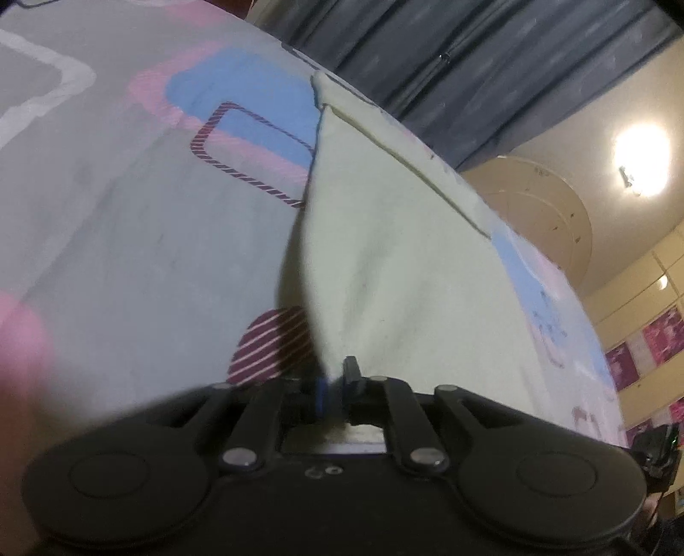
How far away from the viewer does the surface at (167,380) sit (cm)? Approx. 11.8 cm
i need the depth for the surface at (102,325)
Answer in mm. Approx. 110 mm
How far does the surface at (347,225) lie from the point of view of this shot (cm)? Approx. 25.2 cm
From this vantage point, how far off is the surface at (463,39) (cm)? Approx. 100.9 cm
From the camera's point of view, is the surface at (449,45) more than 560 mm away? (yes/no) Yes
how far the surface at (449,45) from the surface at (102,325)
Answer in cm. Approx. 159.7 cm
